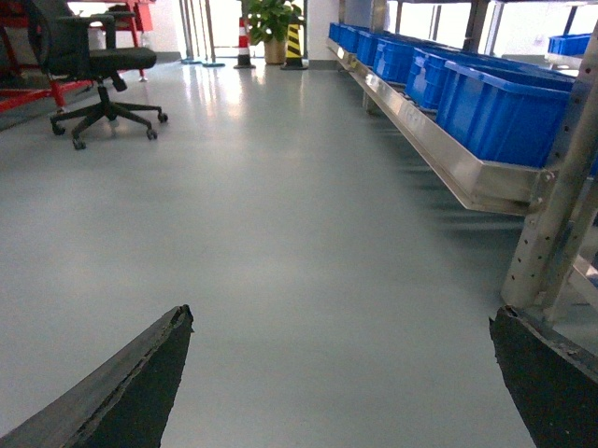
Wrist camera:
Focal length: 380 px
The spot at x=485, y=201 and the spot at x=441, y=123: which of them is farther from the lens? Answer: spot at x=441, y=123
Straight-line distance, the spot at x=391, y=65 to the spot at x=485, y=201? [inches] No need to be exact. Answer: 38
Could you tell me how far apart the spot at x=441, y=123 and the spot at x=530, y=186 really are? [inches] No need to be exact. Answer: 13
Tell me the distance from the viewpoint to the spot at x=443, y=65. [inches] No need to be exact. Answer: 44
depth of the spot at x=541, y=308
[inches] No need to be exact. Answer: 35
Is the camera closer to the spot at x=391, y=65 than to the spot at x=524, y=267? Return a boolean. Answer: False
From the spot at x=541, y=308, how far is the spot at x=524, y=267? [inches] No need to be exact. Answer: 5
